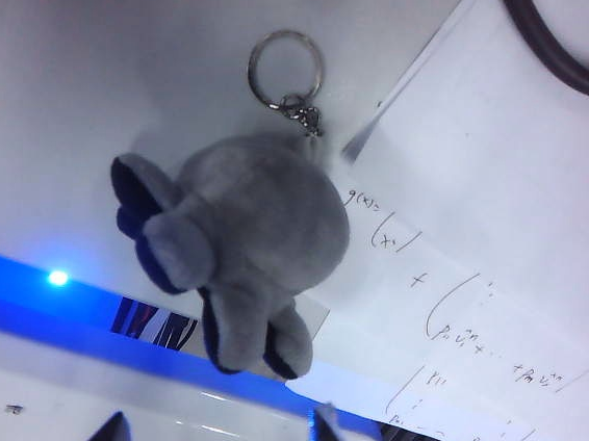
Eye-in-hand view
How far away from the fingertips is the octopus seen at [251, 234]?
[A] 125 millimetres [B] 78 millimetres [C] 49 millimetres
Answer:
C
